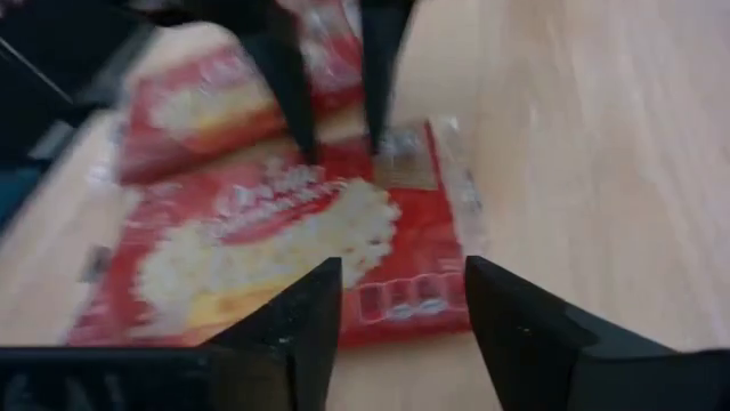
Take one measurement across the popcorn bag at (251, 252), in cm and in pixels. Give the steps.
Real span ≈ 16.9 cm
Opposite edges: (106, 272), (480, 221)
Span in the image = √((480 - 106)² + (272 - 221)²) = 377 px
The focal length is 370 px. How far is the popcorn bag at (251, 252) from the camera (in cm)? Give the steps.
Depth = focal length · real span / span in the image = 370 · 16.9 / 377 = 16.6 cm
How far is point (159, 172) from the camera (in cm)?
21.1
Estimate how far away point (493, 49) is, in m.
0.21
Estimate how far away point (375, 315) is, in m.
0.12
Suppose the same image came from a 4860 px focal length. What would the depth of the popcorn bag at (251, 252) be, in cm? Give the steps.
Depth = focal length · real span / span in the image = 4860 · 16.9 / 377 = 217.9 cm
